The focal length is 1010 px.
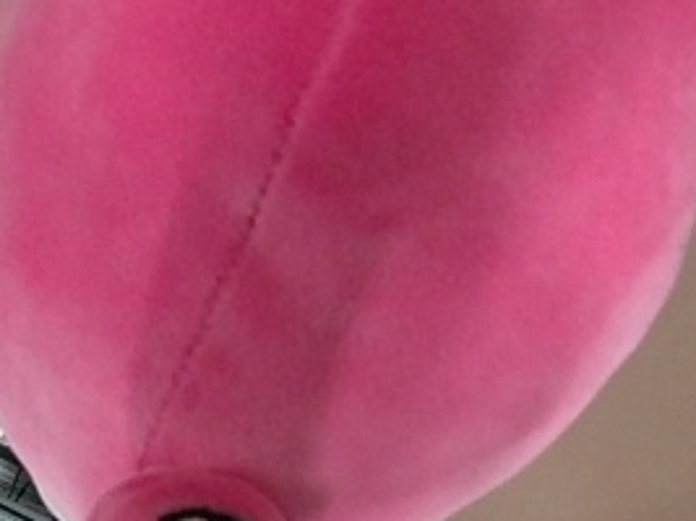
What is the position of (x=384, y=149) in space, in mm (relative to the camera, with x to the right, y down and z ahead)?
(5, -17, 158)

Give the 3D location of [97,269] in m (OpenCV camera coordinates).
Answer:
(-0.038, 0.001, 0.152)

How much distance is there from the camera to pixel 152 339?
0.489 feet

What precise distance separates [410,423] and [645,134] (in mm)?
62

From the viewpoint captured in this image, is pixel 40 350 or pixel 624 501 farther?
pixel 624 501

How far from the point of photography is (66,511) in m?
0.157

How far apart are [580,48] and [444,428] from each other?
0.065 metres

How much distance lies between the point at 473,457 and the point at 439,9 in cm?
7.2

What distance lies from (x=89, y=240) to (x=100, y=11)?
3.7 centimetres

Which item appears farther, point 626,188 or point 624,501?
point 624,501

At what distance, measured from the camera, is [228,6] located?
0.159 metres

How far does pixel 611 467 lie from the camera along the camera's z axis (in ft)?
2.944

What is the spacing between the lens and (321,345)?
0.505ft

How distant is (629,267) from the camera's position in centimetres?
17.5

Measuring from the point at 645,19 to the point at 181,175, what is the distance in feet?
0.268

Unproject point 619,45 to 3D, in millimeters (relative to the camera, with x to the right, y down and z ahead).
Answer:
(44, -35, 173)

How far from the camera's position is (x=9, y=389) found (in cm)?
15.8

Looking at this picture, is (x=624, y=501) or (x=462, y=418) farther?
(x=624, y=501)

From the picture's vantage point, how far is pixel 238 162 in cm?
15.4

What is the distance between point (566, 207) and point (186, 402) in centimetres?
6.8

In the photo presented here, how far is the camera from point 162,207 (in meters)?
0.153
